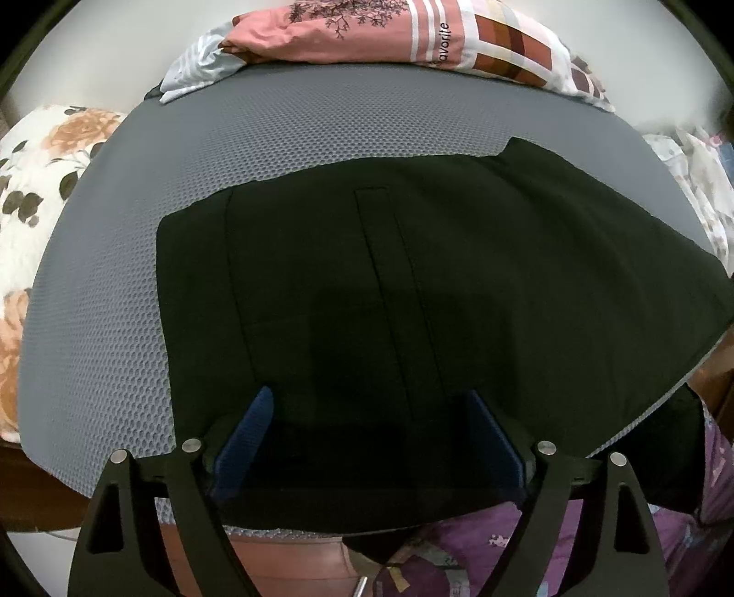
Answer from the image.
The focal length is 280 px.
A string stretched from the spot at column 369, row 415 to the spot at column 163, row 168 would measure 28 cm.
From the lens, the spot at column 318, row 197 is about 14 cm away.
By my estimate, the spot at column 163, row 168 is 20 cm from the camera.
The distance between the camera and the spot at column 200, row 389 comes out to 11 cm.
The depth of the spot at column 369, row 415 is 12 cm.
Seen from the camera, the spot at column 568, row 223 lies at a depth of 16 cm.
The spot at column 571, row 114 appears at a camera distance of 30 cm.
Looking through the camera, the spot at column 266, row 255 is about 13 cm away.
